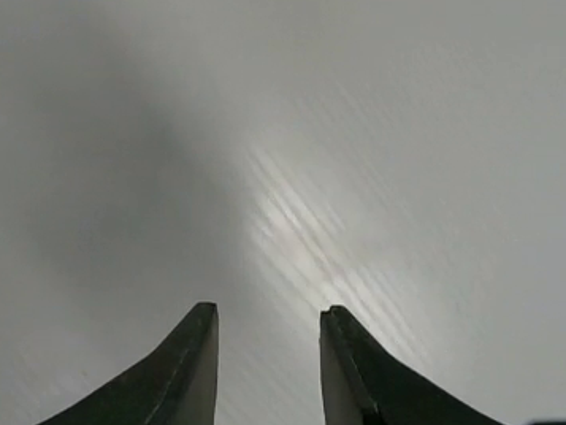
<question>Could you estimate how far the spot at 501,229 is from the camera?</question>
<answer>11.1 in</answer>
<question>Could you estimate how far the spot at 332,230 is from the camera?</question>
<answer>10.7 in</answer>
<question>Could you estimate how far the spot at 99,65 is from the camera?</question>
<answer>10.0 in</answer>
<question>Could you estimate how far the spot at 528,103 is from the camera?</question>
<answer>11.0 in</answer>
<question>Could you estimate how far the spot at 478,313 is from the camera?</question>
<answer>11.2 in</answer>
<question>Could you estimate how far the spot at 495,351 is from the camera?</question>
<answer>11.3 in</answer>
